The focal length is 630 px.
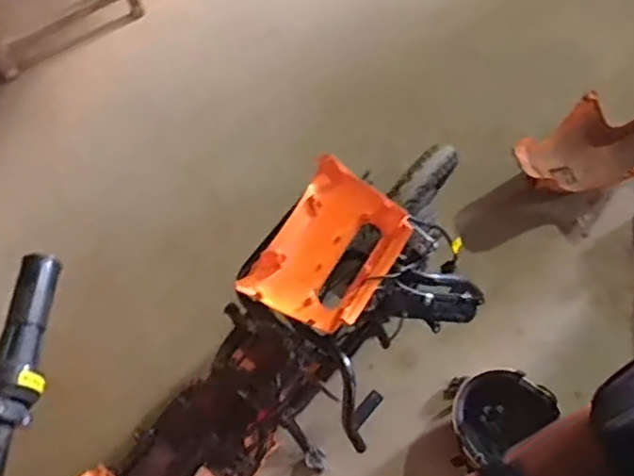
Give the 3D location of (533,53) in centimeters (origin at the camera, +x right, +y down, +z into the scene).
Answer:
(65.8, -55.7, 190.9)

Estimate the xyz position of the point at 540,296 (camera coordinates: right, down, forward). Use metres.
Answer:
(0.554, 0.145, 1.523)

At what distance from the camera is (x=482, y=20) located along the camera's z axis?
1894 mm

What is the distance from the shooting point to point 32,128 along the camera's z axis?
68.26 inches

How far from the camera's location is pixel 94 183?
1759mm

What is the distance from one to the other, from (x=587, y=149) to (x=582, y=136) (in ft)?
0.126

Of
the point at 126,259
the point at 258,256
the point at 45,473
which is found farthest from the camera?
the point at 126,259

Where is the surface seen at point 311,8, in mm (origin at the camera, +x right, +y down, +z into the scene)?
(-14, -676, 1898)

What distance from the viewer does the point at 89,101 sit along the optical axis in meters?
1.791

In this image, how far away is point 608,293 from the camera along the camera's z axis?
1.547 m

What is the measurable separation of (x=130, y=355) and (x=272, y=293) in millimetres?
667

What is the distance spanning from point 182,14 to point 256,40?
0.222 m

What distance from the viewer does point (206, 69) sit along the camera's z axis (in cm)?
190.5

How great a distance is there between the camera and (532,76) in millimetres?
1901

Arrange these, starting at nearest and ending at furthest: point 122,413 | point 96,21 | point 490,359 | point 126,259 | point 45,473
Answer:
point 45,473
point 122,413
point 490,359
point 126,259
point 96,21

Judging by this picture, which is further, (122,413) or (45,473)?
(122,413)

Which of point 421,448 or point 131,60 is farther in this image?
point 131,60

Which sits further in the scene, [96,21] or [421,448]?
[96,21]

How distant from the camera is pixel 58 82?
177.5cm

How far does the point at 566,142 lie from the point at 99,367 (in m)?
1.270

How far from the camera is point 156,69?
1.868m

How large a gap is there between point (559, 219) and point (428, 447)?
666 millimetres

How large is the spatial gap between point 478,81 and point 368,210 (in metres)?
1.102
